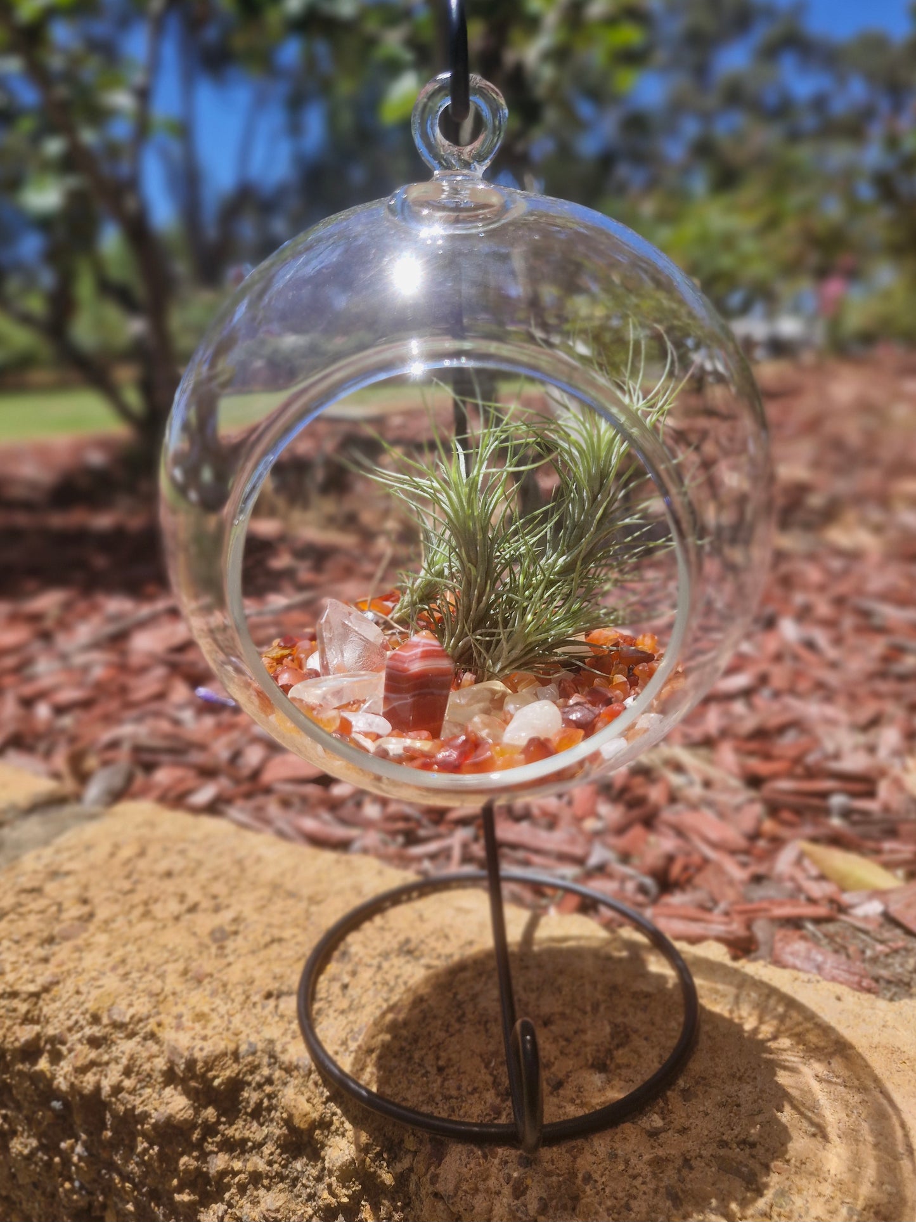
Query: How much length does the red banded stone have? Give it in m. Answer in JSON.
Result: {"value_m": 0.02}
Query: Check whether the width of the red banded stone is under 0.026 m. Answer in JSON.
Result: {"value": true}
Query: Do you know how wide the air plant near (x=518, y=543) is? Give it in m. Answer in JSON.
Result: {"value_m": 0.06}
